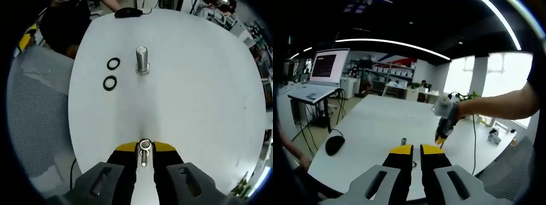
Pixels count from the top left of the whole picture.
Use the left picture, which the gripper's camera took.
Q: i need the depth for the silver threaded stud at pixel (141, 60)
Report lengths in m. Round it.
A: 0.14 m
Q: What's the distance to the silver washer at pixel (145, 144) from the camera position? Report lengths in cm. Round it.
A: 12 cm
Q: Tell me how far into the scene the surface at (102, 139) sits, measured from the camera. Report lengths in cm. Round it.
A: 18 cm
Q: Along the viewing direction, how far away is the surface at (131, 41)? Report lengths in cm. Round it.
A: 21 cm
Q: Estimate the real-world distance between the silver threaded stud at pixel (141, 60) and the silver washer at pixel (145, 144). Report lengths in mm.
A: 135 mm
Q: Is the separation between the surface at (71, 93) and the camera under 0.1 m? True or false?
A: False
